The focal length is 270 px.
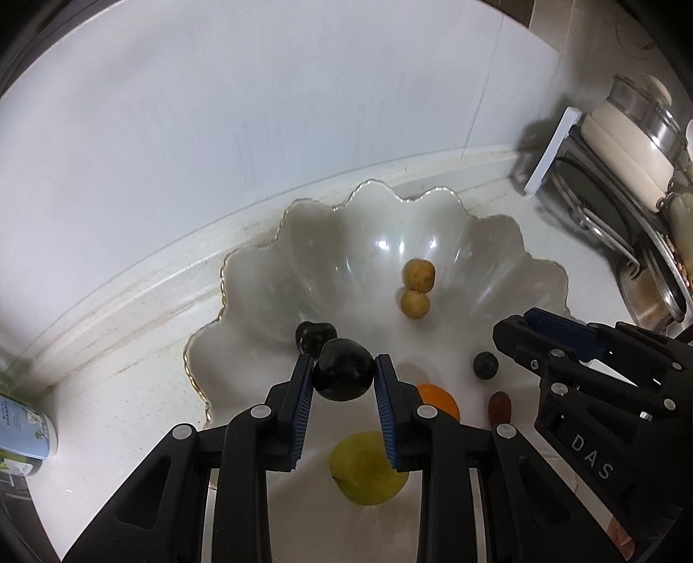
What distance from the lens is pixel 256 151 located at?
0.521ft

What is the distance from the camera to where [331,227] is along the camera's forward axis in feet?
0.646

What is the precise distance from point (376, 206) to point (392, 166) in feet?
0.227

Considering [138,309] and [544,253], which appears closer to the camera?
[138,309]

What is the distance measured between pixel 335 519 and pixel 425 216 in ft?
0.760

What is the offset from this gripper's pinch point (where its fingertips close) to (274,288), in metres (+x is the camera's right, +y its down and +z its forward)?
(-0.047, -0.039, 0.048)

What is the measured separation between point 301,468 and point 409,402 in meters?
0.108

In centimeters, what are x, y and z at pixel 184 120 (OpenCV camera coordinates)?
(-9.4, -10.2, 11.1)

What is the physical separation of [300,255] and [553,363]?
168 millimetres

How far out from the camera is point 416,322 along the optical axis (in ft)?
0.693

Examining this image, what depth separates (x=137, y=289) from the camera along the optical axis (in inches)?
6.92

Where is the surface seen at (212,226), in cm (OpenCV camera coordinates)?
(-10.4, -5.3, 18.9)

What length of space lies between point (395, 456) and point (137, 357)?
242 mm

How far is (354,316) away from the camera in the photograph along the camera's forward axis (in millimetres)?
211

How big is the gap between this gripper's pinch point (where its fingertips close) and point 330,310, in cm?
8.0

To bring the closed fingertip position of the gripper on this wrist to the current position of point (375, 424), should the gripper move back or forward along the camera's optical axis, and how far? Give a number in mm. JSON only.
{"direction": "forward", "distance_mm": 41}

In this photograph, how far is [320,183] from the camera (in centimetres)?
21.5

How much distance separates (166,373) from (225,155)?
0.182 meters

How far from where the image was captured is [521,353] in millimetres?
108

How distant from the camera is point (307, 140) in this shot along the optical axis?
0.563ft

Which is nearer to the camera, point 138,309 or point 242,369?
point 242,369

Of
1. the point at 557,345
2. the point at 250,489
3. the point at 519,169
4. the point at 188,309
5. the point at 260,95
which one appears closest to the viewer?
the point at 250,489

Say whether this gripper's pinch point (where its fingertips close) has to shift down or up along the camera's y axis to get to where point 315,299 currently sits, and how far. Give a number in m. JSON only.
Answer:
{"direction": "up", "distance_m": 0.031}

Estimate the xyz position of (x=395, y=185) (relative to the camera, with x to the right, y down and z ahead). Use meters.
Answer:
(0.051, -0.107, 0.244)

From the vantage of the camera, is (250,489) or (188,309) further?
(188,309)

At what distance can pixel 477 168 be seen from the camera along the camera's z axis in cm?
28.8

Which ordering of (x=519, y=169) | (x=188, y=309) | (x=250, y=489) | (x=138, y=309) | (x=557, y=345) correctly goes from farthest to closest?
(x=519, y=169), (x=188, y=309), (x=138, y=309), (x=557, y=345), (x=250, y=489)
